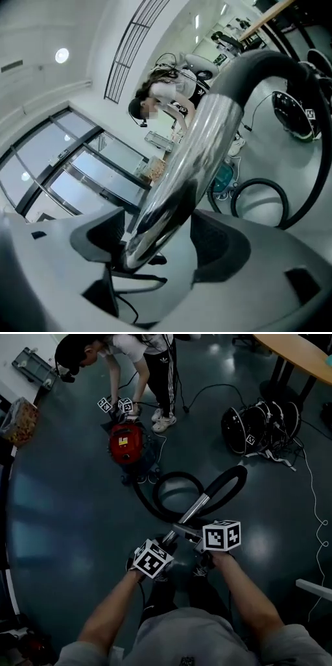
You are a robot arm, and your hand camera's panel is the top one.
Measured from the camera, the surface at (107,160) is 8.5 feet away.
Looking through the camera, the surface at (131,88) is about 9.3 feet away.
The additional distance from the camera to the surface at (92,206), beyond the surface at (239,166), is 3.3 feet.
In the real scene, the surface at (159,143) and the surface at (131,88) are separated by 7.6 feet, point to point.
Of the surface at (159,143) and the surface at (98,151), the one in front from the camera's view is the surface at (98,151).
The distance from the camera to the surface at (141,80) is 9.0 feet.
